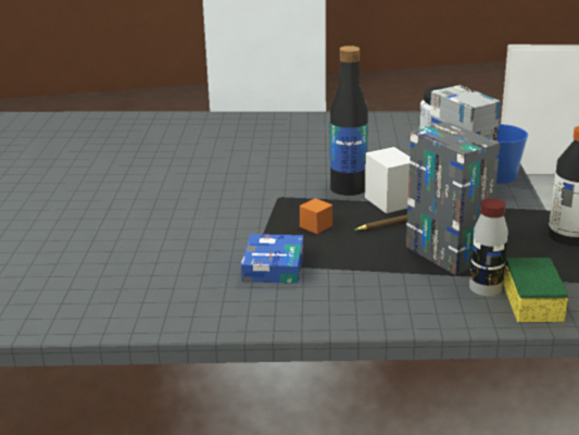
Query: Looking at this photo, what's the depth of the box at column 448, row 191? Use m. Leave out the unit.
Result: 1.09
Query: Report the depth value at the bottle at column 577, row 190. Use m. Leave out the unit.
Result: 1.15
Query: Would the spot at pixel column 369, row 226 be farther from the viewpoint than the sponge at column 535, row 289? Return a boolean.
Result: true
Query: What is the distance between the bottle at column 577, row 190 and the sponge at column 535, row 289, measured point to point? Use m. Leave out the unit.
Result: 0.21
Query: How far into the scene is the spot at pixel column 512, row 86, counting from the camera? Use m. Leave out the unit.
Result: 2.76
